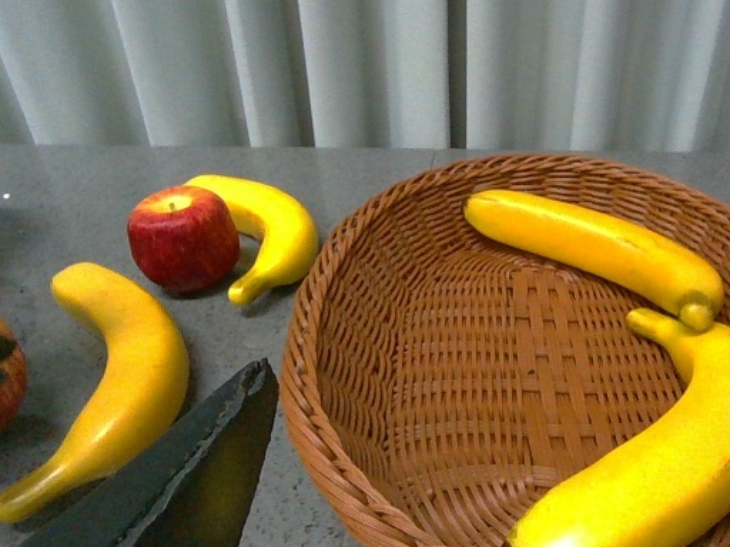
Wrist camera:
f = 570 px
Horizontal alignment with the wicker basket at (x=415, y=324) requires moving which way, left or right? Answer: left
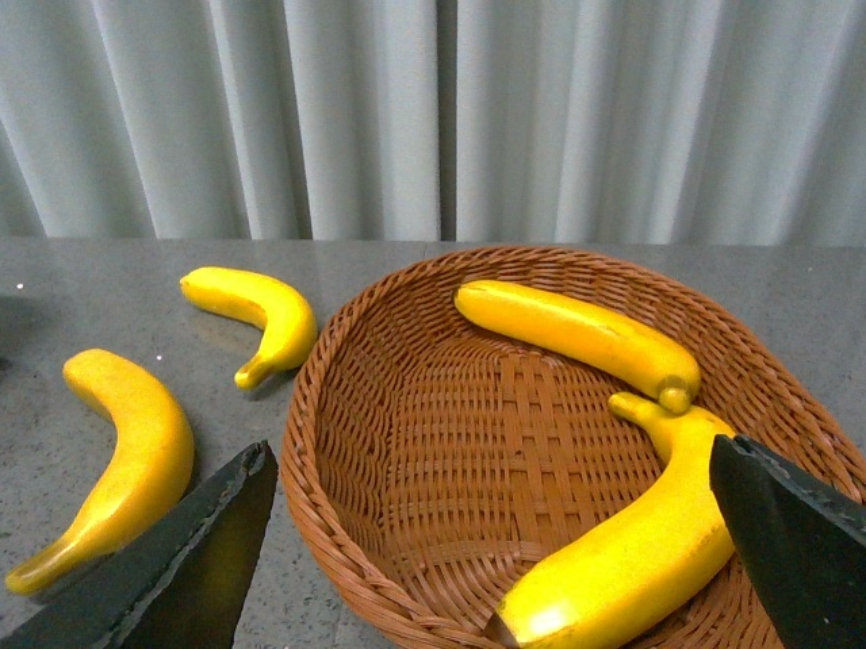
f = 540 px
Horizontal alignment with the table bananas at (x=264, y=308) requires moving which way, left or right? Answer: left
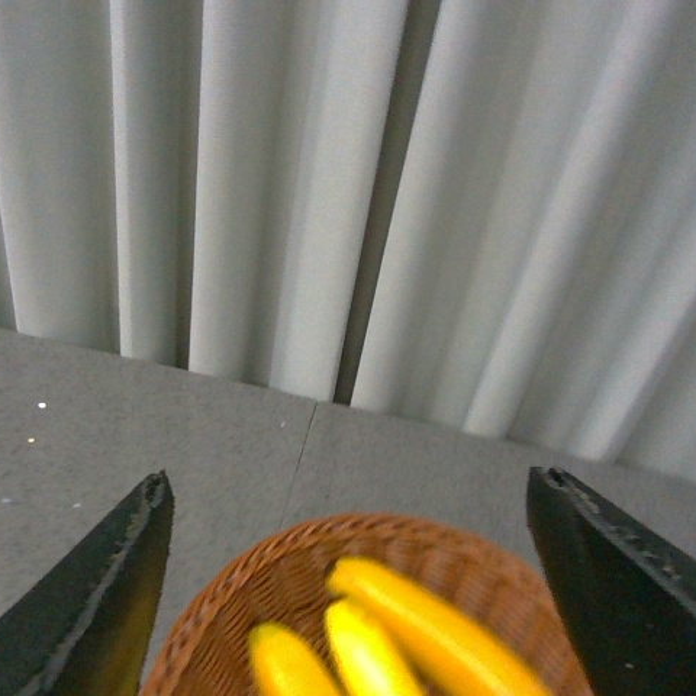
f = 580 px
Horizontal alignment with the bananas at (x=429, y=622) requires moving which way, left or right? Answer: right
